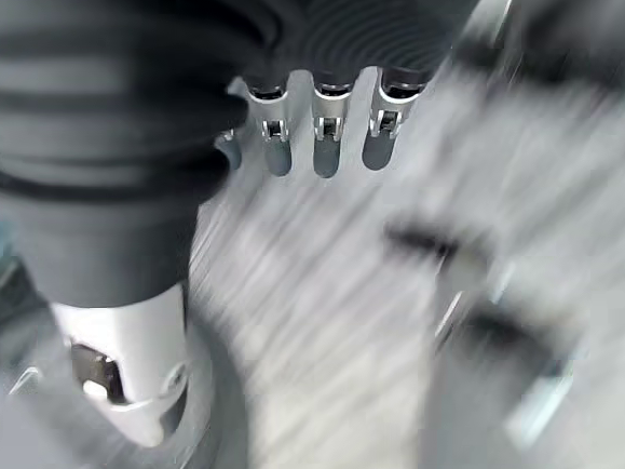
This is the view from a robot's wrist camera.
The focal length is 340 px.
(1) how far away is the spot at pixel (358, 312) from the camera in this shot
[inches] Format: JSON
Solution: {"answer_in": 29.7}
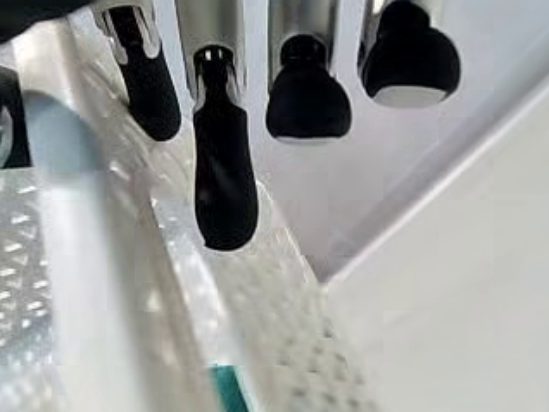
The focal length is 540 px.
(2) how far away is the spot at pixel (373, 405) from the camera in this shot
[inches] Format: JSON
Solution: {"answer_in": 7.1}
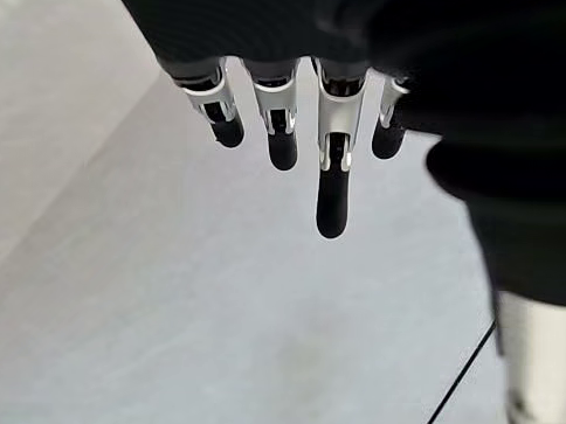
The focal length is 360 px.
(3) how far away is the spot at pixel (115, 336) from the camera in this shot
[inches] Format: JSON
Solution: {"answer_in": 25.8}
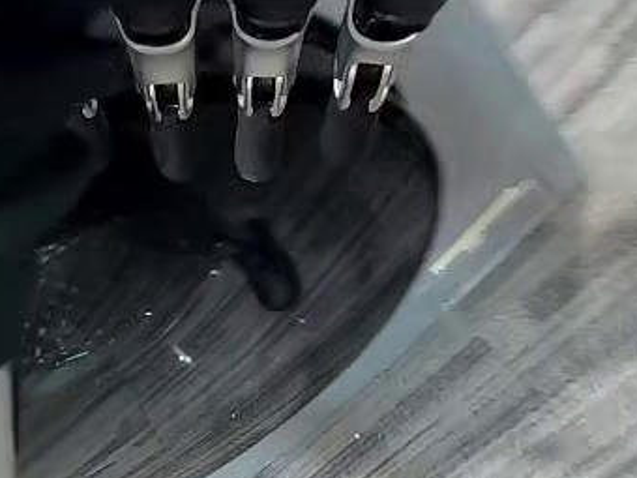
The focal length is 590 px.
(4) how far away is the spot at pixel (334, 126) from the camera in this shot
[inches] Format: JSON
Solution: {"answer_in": 7.6}
